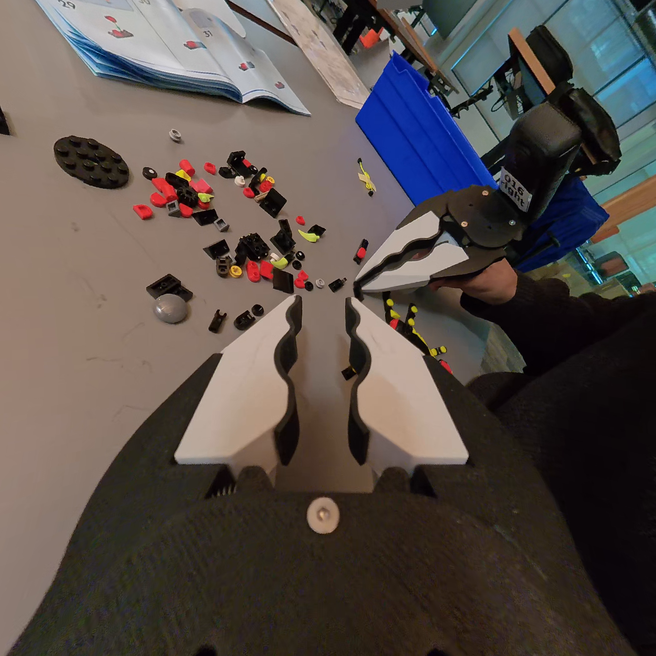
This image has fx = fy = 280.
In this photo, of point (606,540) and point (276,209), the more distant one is point (276,209).
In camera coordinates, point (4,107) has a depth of 14.0 centimeters.
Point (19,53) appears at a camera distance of 15.6 centimeters.
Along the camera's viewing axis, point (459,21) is 425.0 centimeters out.
